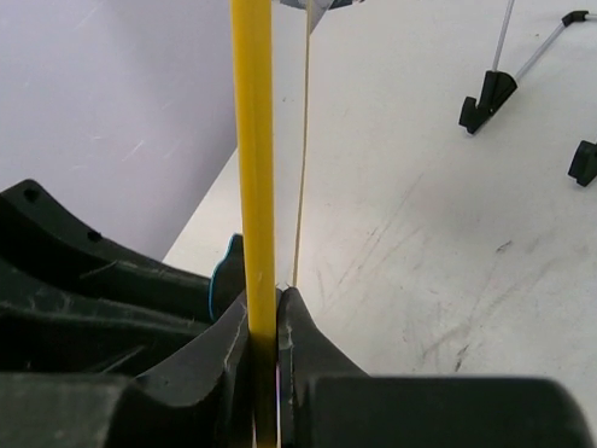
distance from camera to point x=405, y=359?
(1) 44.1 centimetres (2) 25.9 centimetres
1
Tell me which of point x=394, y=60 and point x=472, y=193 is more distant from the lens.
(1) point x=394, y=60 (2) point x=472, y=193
1
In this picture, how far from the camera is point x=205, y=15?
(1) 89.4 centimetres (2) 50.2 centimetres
1
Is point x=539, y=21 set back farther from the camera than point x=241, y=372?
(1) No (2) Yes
2
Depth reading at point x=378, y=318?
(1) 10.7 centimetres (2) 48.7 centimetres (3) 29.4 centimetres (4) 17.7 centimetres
2
